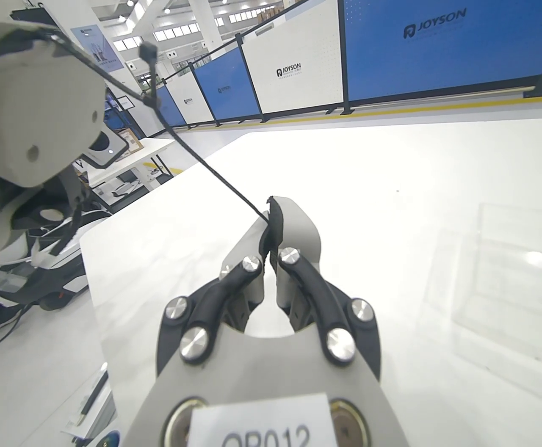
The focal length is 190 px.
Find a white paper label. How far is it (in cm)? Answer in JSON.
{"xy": [300, 421], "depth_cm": 4.5}
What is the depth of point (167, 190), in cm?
49.8
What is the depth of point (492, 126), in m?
0.300
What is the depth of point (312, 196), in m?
0.307
